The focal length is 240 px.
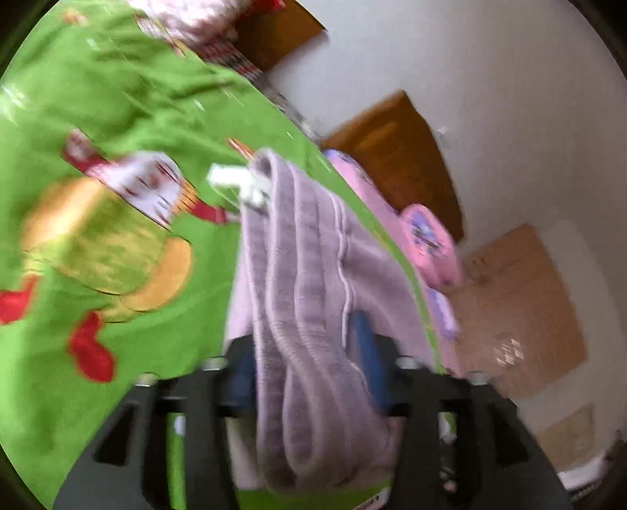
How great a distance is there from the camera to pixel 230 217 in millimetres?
174

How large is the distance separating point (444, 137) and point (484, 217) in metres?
1.244

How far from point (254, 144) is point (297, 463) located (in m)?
0.299

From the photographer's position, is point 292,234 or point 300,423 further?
point 292,234

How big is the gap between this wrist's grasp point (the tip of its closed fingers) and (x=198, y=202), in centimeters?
11.1

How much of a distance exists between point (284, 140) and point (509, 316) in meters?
3.074

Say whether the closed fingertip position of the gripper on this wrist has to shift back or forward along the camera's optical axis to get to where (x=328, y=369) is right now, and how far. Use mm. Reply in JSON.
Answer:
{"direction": "back", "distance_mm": 42}

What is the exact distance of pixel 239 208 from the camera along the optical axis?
0.186 metres

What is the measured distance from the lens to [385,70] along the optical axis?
115.8cm

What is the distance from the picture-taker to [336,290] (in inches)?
4.80

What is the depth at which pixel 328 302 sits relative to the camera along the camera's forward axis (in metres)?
0.114

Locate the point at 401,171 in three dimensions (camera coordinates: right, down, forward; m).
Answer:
(0.657, -0.636, 1.622)

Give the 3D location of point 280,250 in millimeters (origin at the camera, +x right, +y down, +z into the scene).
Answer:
(-15, -3, 115)

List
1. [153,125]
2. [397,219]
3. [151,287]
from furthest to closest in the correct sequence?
[397,219] > [153,125] > [151,287]

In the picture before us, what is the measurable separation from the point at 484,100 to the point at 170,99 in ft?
6.869

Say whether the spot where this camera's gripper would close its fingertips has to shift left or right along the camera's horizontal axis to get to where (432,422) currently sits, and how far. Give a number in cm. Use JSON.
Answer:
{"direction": "right", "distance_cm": 3.3}

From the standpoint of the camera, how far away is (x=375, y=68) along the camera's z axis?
3.785 feet

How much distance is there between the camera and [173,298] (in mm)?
110

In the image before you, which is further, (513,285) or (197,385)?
(513,285)

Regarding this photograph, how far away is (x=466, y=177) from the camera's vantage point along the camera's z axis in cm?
182.5

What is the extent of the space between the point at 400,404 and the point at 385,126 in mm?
1667

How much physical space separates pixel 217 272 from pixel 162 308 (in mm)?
46

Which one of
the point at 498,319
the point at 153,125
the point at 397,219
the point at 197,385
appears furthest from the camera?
the point at 498,319

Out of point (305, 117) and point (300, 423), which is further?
point (305, 117)

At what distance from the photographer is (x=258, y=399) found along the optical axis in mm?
74

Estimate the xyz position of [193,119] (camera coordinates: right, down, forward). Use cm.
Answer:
(-11.2, -13.1, 18.2)

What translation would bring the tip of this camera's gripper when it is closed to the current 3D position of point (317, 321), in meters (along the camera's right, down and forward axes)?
(0.003, -0.007, -0.026)
